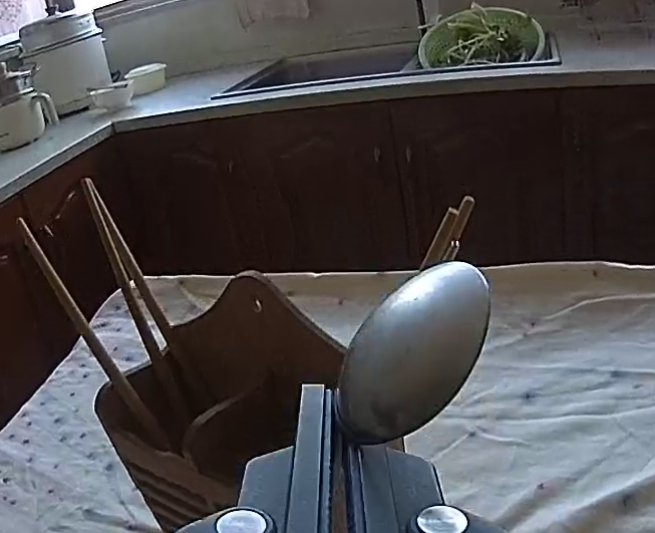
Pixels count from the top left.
Prompt: Depth to point (211, 97), please. Answer in m.
Response: 1.469 m

Prompt: What distance is point (638, 188) from the camera at (m)?
Response: 1.161 m

Prompt: dist point (120, 456) to point (606, 448) (m)?
Response: 0.311 m

Prompt: What's the z-distance of point (518, 202) from the camera (m)?
Response: 1.269 m

Prompt: Would you say point (606, 448) is behind point (568, 35), depth-wise, from the camera's view? True or false?
Response: false

Prompt: Find the depth of point (120, 456). Answer in m.
Response: 0.324 m

Prompt: camera to point (234, 442) distance pls
Answer in m.
Response: 0.289 m

Prompt: How much is the distance from point (211, 97) to point (568, 35) (m)?
Response: 0.910 m

